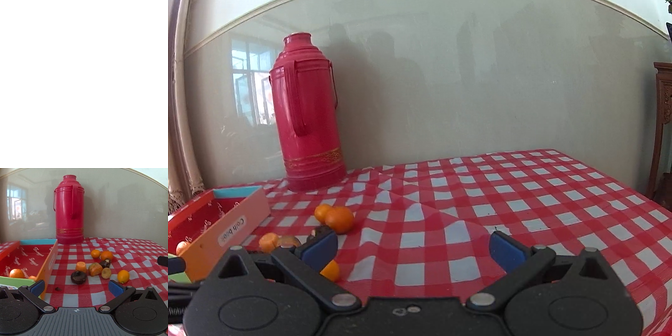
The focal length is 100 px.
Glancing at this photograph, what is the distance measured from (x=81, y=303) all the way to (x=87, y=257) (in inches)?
8.00

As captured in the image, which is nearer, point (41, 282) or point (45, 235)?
point (41, 282)

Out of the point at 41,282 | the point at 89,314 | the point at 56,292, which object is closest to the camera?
the point at 89,314

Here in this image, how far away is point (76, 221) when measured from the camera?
440mm

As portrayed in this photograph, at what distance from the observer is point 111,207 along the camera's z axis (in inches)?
22.24

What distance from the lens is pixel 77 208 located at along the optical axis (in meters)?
0.404

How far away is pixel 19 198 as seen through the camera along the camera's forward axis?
1.531ft

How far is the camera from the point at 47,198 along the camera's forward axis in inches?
19.78

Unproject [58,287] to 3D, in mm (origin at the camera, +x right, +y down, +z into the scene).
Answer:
(-56, 80, 201)

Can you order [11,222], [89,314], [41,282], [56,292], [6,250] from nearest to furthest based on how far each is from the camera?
[89,314] → [41,282] → [56,292] → [6,250] → [11,222]

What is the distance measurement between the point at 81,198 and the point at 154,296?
18.10 inches

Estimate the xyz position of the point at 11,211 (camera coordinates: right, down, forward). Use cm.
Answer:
(-49.6, -29.5, 48.7)

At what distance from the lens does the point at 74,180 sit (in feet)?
1.243

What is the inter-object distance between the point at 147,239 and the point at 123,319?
2.694 ft

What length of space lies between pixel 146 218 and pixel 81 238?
0.560 metres

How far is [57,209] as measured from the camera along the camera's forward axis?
1.388ft

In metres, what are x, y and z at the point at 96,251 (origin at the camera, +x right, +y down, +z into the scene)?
(0.042, -0.003, 0.337)

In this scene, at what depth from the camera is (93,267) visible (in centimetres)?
24.3

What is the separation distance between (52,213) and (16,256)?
351 millimetres

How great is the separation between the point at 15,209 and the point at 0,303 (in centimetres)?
68.5

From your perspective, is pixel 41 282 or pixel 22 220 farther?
pixel 22 220

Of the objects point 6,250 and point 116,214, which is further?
point 116,214

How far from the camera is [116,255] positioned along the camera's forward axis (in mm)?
374
